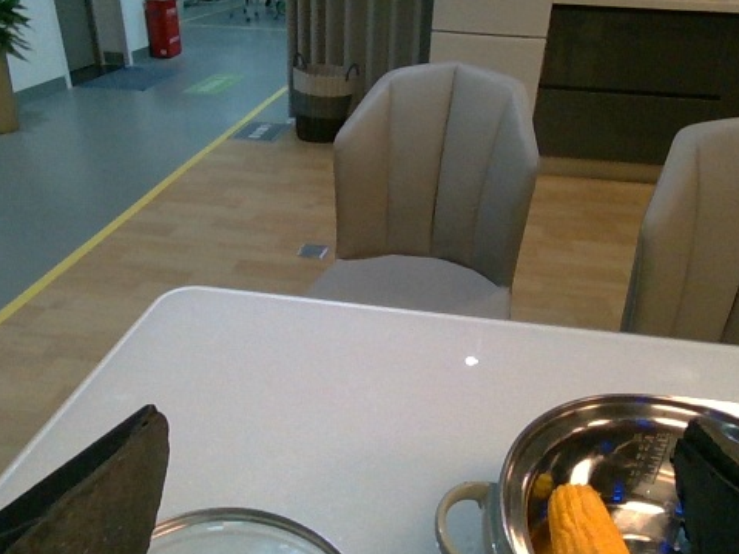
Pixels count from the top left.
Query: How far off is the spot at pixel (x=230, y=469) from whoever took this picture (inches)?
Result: 22.0 inches
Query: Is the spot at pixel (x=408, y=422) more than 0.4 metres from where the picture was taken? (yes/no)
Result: yes
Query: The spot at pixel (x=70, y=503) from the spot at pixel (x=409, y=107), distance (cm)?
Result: 139.0 centimetres
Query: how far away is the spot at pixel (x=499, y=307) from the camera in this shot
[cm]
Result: 140.6 centimetres
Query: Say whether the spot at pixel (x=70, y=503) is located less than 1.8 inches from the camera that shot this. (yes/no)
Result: no
